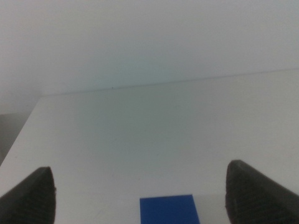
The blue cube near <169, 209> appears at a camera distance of 259 mm.
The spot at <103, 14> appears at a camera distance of 547 mm.
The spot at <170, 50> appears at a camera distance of 591 mm.
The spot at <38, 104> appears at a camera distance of 606 mm.
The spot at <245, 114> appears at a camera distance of 494 mm.
